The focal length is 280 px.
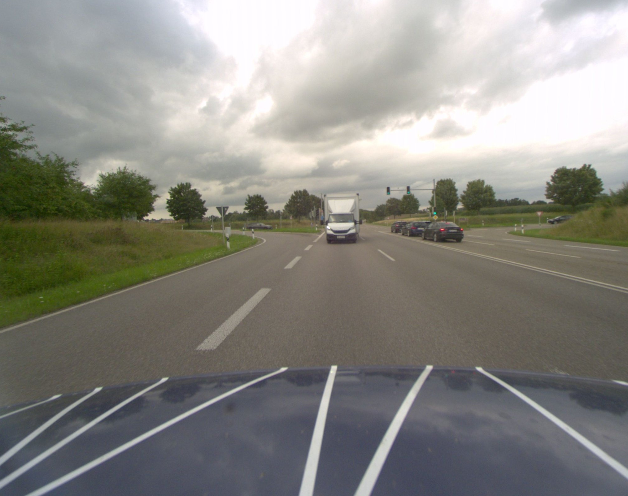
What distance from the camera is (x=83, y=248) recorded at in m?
13.4

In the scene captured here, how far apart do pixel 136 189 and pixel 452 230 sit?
3113cm

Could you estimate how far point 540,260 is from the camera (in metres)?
10.4

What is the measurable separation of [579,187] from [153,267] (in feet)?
244

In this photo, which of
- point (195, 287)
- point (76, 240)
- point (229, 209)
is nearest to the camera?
point (195, 287)

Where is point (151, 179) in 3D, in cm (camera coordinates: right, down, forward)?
(-1796, -771, 3238)

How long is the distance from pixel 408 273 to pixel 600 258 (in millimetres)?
9098

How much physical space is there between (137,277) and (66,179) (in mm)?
20773

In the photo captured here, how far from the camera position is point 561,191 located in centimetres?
5473

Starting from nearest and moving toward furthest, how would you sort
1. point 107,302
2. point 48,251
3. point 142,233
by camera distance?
point 107,302, point 48,251, point 142,233

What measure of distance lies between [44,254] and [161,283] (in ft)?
21.0

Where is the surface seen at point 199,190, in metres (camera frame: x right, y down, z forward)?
(-26.26, -13.55, 66.88)

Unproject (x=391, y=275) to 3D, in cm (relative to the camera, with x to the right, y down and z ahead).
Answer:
(233, 79, 825)

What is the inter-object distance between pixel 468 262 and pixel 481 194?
6542 cm

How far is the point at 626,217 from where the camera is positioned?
20.2 metres

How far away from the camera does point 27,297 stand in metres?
8.73

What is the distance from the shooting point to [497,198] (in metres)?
64.1

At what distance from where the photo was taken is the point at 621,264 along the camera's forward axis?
9.37 m

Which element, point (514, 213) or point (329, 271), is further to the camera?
point (514, 213)

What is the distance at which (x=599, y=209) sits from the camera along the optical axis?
25.7 meters

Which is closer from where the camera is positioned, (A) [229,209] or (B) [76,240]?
(B) [76,240]

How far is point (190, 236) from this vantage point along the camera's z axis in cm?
2770

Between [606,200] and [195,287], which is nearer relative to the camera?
[195,287]
